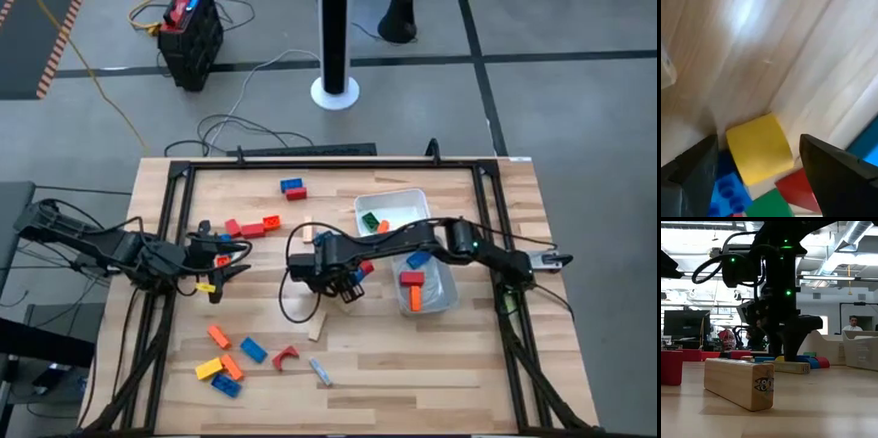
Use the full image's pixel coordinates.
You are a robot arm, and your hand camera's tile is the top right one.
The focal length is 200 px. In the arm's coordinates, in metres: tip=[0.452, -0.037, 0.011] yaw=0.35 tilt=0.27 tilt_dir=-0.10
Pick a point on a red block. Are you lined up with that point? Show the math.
Red block: pixel (798, 188)
Going straight down, the gripper lands at: (761, 142)
Gap right in the picture ≈ 0.029 m
Gap up in the picture ≈ -0.045 m
Picture right, in the arm's axes = (cos(yaw), sin(yaw)) = (cos(0.35), sin(0.35)) = (0.939, 0.343)
Picture up, in the arm's axes = (-sin(yaw), cos(yaw)) = (-0.343, 0.939)
Move = gap right × picture right + gap up × picture up = 0.029 × (0.939, 0.343) + (-0.045) × (-0.343, 0.939) = (0.043, -0.032) m
Goal = tip + move = (0.452, -0.037) + (0.043, -0.032) = (0.495, -0.069) m
Length of the move = √(0.043² + (-0.032)²) = 0.054 m
Lined up (within 0.02 m)? 0.054 ≥ 0.02, so no
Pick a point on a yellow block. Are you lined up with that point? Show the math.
Yellow block: pixel (758, 148)
Going straight down, the gripper lands at: (761, 142)
Gap right in the picture ≈ -0.004 m
Gap up in the picture ≈ 0.003 m
Picture right, in the arm's axes = (cos(yaw), sin(yaw)) = (cos(0.35), sin(0.35)) = (0.939, 0.343)
Picture up, in the arm's axes = (-sin(yaw), cos(yaw)) = (-0.343, 0.939)
Move = gap right × picture right + gap up × picture up = -0.004 × (0.939, 0.343) + 0.003 × (-0.343, 0.939) = (-0.005, 0.001) m
Goal = tip + move = (0.452, -0.037) + (-0.005, 0.001) = (0.447, -0.036) m
Length of the move = √((-0.005)² + 0.001²) = 0.005 m
Lined up (within 0.02 m)? 0.005 < 0.02, so yes
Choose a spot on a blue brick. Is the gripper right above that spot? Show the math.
Blue brick: pixel (729, 188)
Going straight down, the gripper lands at: (761, 142)
Gap right in the picture ≈ -0.021 m
Gap up in the picture ≈ -0.021 m
Picture right, in the arm's axes = (cos(yaw), sin(yaw)) = (cos(0.35), sin(0.35)) = (0.939, 0.343)
Picture up, in the arm's axes = (-sin(yaw), cos(yaw)) = (-0.343, 0.939)
Move = gap right × picture right + gap up × picture up = -0.021 × (0.939, 0.343) + (-0.021) × (-0.343, 0.939) = (-0.013, -0.027) m
Goal = tip + move = (0.452, -0.037) + (-0.013, -0.027) = (0.439, -0.064) m
Length of the move = √((-0.013)² + (-0.027)²) = 0.030 m
Lined up (within 0.02 m)? 0.030 ≥ 0.02, so no
